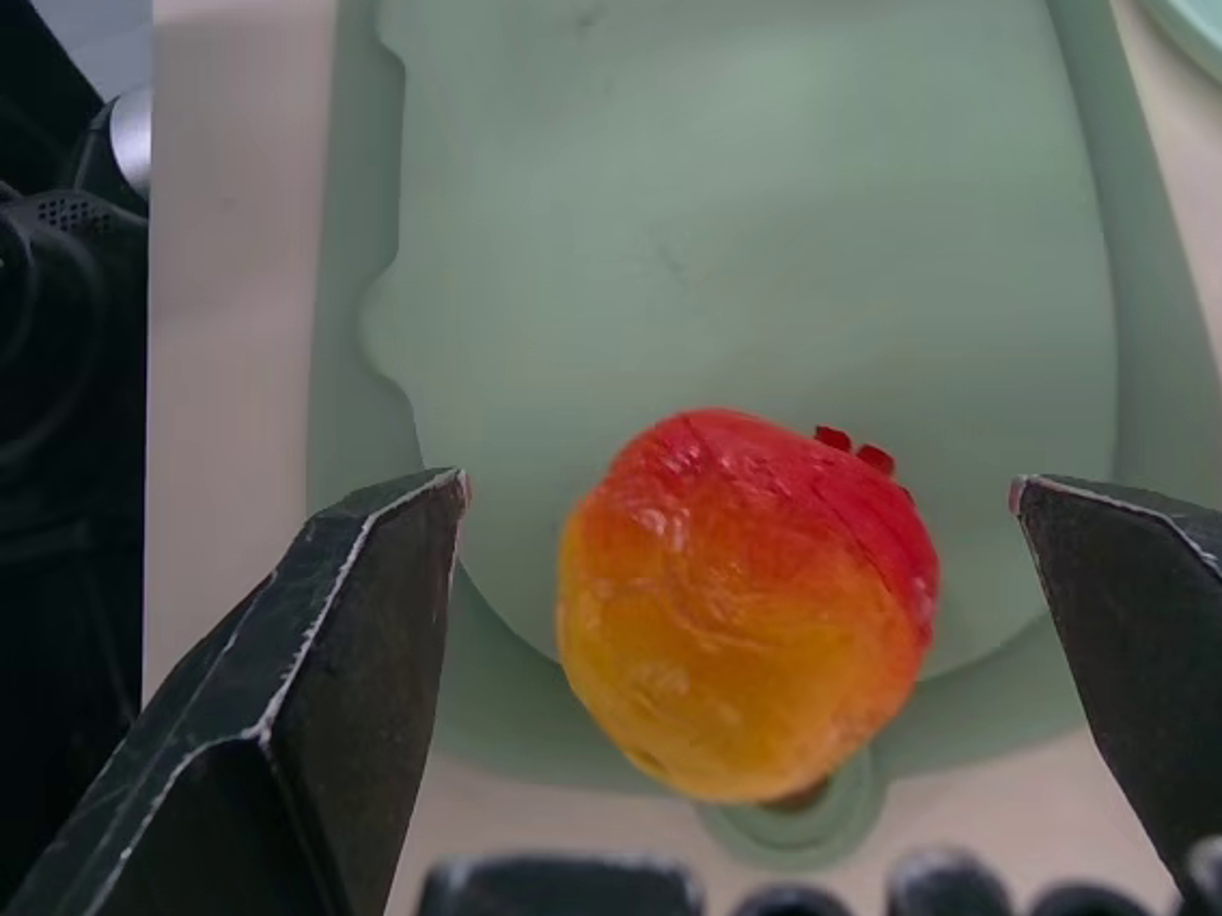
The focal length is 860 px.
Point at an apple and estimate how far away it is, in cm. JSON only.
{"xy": [744, 600], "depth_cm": 12.8}
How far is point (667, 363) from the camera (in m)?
0.202
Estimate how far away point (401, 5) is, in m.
0.240
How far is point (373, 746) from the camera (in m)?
0.070
